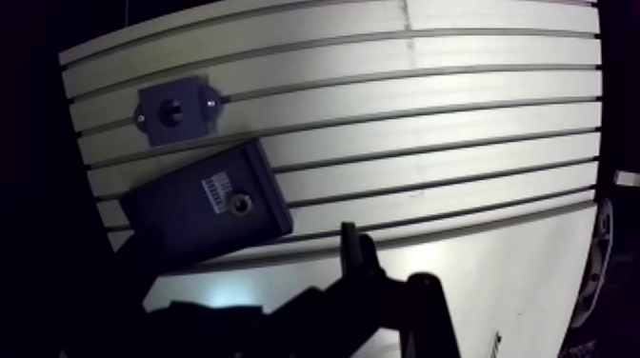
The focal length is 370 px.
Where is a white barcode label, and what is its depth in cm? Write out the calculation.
Pixel: (216, 184)
Edge pixels: (213, 176), (227, 208)
Span in the image = sqrt((227 - 213)**2 + (208 - 176)**2) = 35 px
Real span ~ 4.7 cm
Distance = focal length * real span / span in the image = 370 * 4.7 / 35 = 49.7 cm
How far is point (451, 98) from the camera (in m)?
0.436
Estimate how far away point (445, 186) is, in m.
0.478
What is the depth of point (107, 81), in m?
0.414
